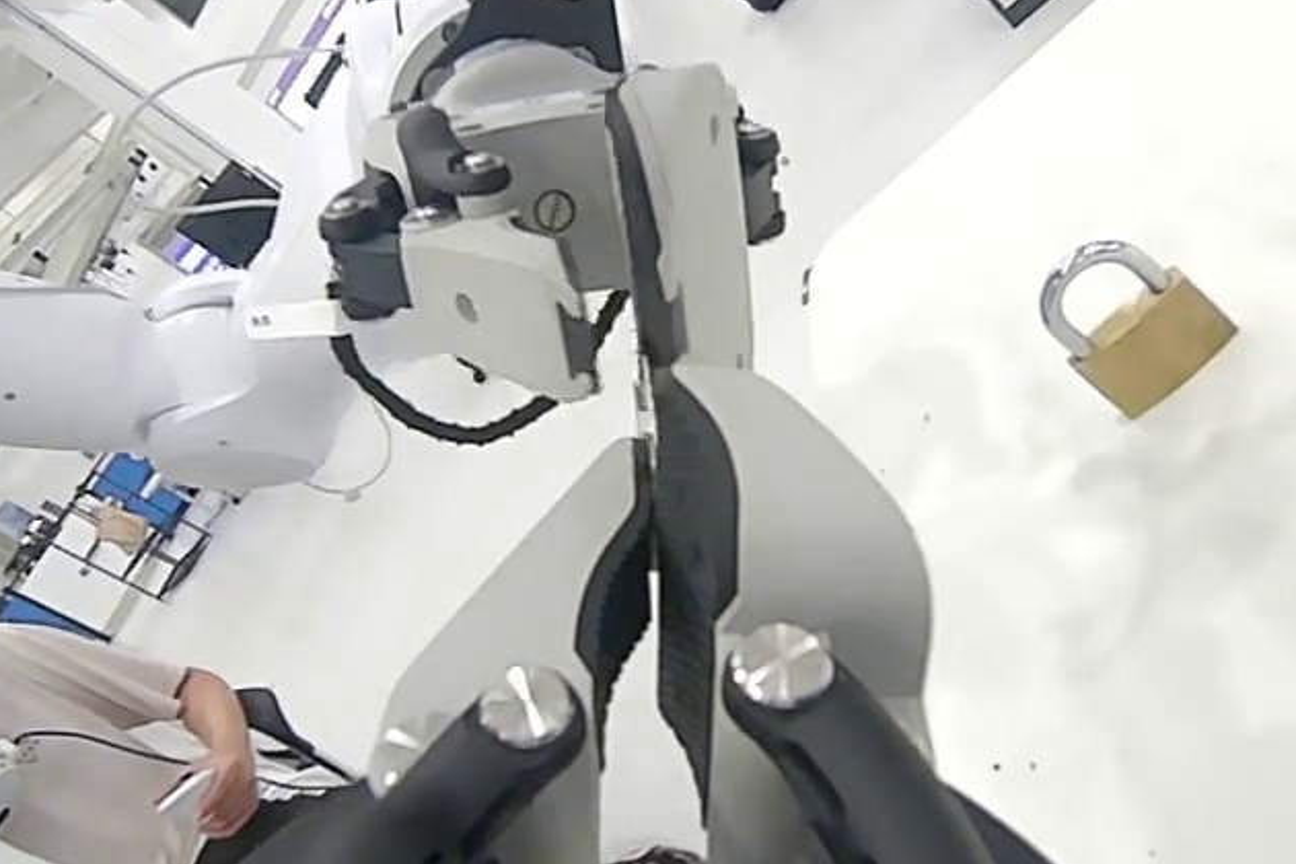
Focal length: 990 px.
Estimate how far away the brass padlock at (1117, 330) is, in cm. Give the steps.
Actual size ≈ 4.2 cm
Endpoints: (1078, 370), (1177, 271)
Apparent size = √((1177 − 1078)² + (370 − 271)²) = 140 px
Distance = focal length × actual size ÷ apparent size = 990 × 4.2 ÷ 140 = 29.7 cm
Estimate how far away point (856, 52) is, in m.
2.628
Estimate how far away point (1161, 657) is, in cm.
27.5
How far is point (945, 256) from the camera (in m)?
0.486
